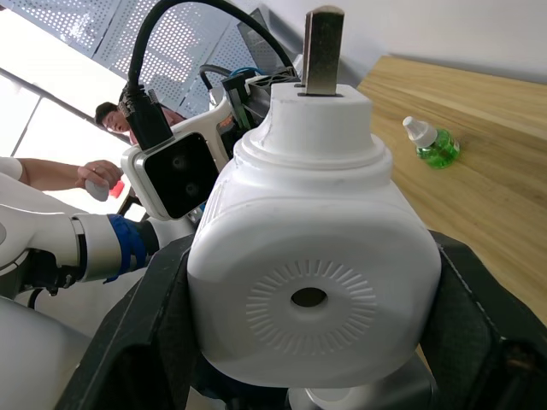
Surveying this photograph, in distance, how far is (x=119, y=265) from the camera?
0.312 metres

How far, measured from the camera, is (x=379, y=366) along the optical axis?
84mm

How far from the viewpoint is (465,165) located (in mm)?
387

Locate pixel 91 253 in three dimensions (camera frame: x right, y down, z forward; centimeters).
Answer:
(-16.2, 4.4, 29.2)

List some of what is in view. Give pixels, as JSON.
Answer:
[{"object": "person", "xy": [107, 115]}]

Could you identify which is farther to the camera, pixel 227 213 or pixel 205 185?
pixel 205 185

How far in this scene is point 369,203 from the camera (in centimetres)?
6.7

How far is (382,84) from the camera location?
23.93 inches

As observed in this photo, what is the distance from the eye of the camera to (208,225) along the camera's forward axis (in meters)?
0.070

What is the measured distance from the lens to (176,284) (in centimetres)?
7.0

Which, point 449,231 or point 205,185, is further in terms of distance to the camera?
point 449,231

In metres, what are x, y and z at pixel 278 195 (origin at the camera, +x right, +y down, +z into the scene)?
(0.001, -0.002, 0.069)

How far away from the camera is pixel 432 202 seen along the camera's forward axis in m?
0.399

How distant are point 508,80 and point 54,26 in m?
1.297

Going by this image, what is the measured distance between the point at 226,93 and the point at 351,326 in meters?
0.179

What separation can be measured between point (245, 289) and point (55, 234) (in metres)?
0.271

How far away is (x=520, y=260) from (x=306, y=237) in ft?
1.039

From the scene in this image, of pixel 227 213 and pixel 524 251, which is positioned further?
pixel 524 251
